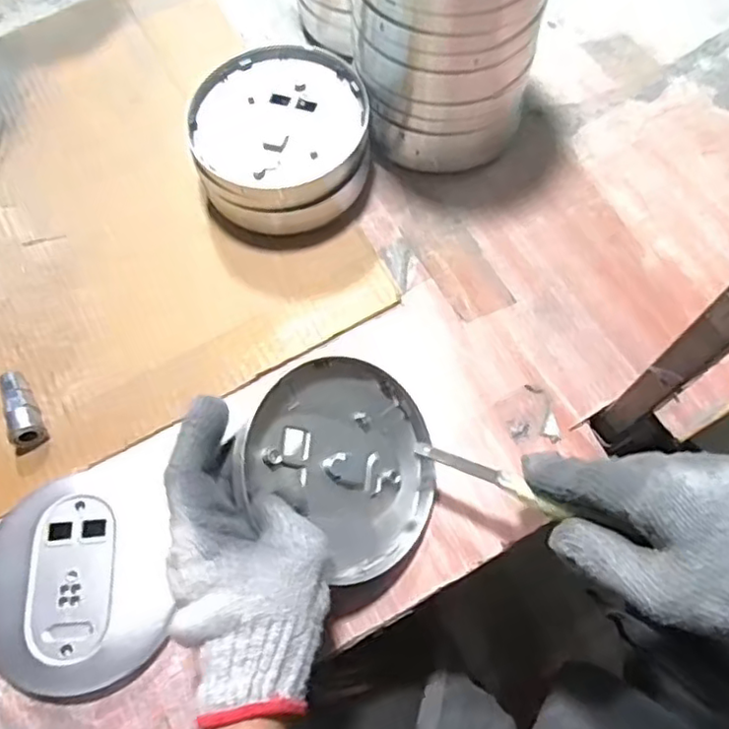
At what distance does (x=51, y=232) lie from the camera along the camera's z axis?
524 mm

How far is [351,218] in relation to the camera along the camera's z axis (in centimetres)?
52.0

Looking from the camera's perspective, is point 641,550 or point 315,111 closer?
point 641,550

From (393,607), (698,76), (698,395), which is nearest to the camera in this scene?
(393,607)

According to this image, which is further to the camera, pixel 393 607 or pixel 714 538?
pixel 393 607

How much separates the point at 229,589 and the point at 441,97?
37.5 centimetres

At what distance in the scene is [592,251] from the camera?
500mm

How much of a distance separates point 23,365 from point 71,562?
0.523 feet

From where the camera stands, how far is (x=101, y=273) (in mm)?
510

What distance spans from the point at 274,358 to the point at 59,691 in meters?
0.25

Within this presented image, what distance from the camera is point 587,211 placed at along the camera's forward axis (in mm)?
510

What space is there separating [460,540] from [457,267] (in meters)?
0.21

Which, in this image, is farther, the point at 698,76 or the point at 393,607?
the point at 698,76

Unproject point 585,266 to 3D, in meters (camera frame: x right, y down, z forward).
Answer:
(0.172, -0.076, 0.496)

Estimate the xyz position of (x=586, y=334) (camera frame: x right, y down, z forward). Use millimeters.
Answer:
(165, -22, 475)

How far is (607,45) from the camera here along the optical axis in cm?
57.6

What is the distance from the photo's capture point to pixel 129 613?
399mm

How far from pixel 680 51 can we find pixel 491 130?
0.671 ft

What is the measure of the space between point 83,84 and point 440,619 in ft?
2.88

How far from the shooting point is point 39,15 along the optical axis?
608 mm

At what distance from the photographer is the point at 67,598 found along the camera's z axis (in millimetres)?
401

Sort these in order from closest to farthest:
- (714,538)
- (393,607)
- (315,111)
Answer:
(714,538), (393,607), (315,111)

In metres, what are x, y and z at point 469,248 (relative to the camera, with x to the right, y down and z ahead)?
(0.083, -0.091, 0.504)
